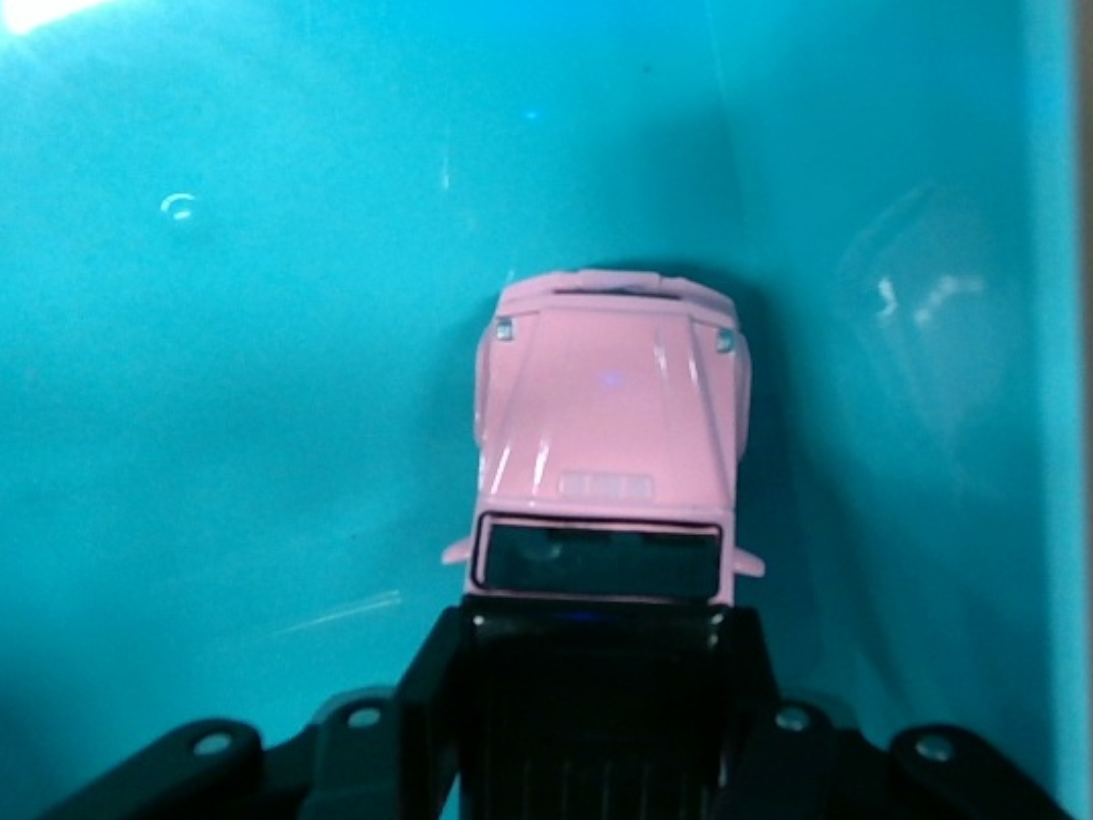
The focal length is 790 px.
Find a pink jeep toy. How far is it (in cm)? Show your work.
Location: (612, 400)
Edges: (602, 599), (613, 271)
Span in the image = √((613 − 602)² + (599 − 271)²) = 328 px
True span ≈ 5.8 cm
Distance from the camera = focal length × true span ÷ span in the image = 790 × 5.8 ÷ 328 = 14.0 cm
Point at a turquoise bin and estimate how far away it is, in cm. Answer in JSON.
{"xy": [390, 94], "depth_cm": 14.3}
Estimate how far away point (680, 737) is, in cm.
12.3
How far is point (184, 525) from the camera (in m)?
0.165
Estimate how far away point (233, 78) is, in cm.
13.9
